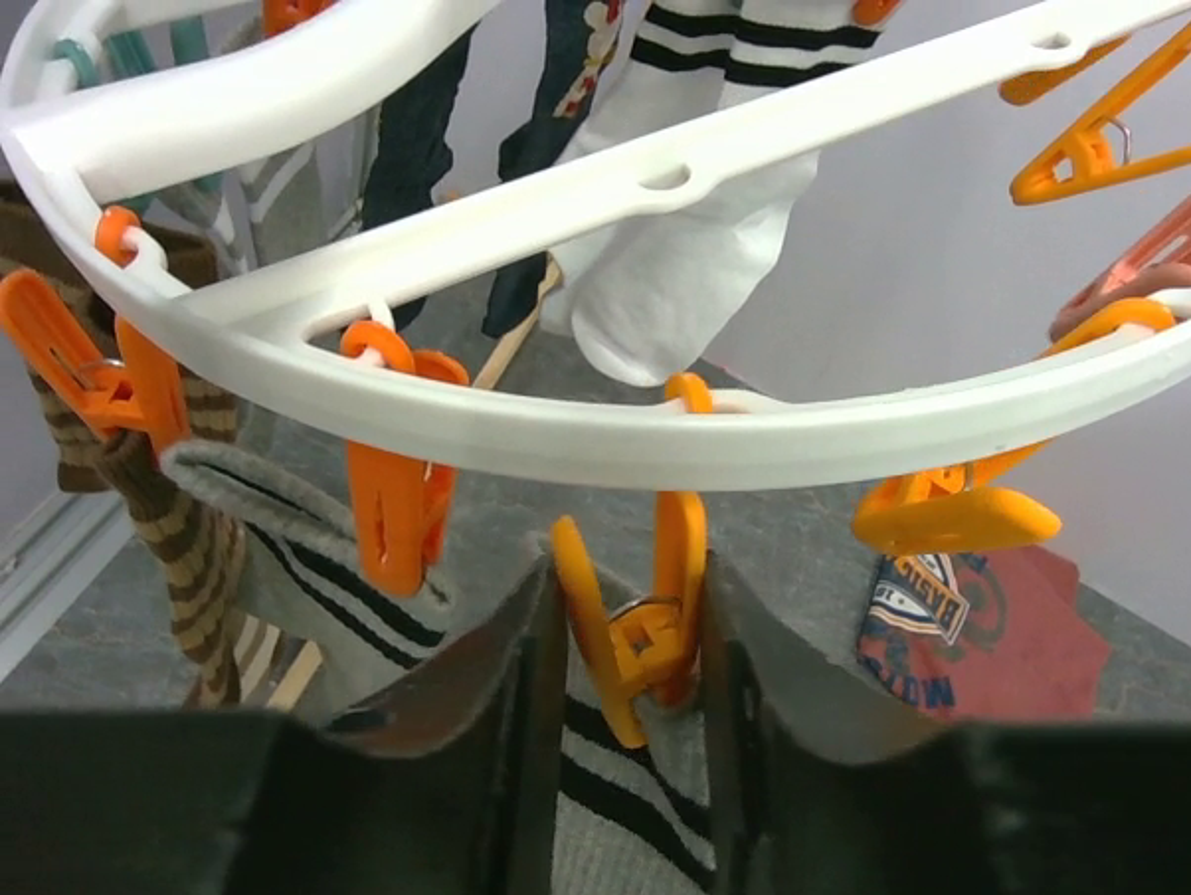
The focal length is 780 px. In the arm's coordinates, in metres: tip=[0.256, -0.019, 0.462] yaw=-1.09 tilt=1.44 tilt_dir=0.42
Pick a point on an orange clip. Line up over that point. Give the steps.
Orange clip: pixel (643, 648)
Going straight down, the gripper lands at: (635, 575)
Offset right in the picture: about -0.003 m
Offset up in the picture: about -0.018 m
Picture right, in the arm's axes = (cos(yaw), sin(yaw)) = (cos(-1.09), sin(-1.09)) = (0.462, -0.887)
Picture up, in the arm's axes = (-sin(yaw), cos(yaw)) = (0.887, 0.462)
Move = offset right * picture right + offset up * picture up = -0.003 * (0.462, -0.887) + (-0.018) * (0.887, 0.462) = (-0.017, -0.006) m
Target = tip + move = (0.256, -0.019) + (-0.017, -0.006) = (0.239, -0.025) m
Distance to move = sqrt((-0.017)^2 + (-0.006)^2) = 0.018 m
Lined up before moving (within 0.02 m)? 0.018 < 0.02, so yes
